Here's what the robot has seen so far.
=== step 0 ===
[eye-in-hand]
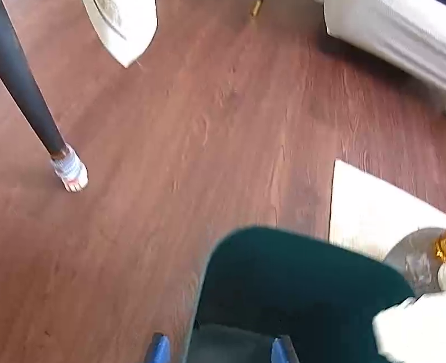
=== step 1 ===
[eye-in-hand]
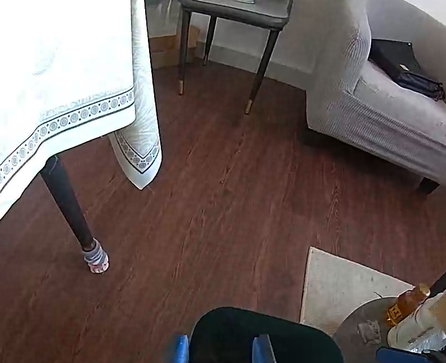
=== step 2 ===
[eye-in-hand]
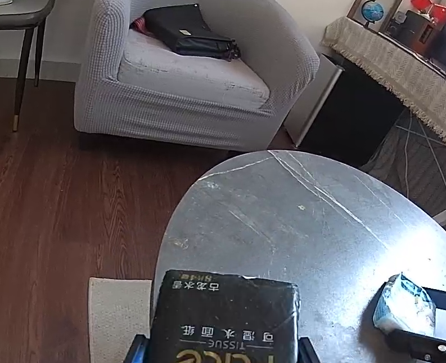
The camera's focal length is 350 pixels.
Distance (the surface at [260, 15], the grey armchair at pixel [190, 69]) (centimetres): 41.6
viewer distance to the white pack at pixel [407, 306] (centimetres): 24.3
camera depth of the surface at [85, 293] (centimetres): 71.1
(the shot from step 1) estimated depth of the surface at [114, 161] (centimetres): 105.5
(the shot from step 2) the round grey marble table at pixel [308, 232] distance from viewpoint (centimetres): 29.8
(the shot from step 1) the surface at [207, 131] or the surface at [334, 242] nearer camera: surface at [334, 242]
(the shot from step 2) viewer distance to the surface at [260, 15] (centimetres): 118.6
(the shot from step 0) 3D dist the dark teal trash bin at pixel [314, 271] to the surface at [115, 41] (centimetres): 33.3
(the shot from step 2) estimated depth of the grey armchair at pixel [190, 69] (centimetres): 99.7
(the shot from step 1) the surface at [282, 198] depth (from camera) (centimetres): 107.6
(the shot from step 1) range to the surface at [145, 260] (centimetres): 80.3
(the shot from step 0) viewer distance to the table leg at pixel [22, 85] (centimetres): 38.2
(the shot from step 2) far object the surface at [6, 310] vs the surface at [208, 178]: surface at [6, 310]
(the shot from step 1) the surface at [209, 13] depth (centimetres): 121.0
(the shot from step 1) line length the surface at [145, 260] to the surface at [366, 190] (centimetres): 84.4
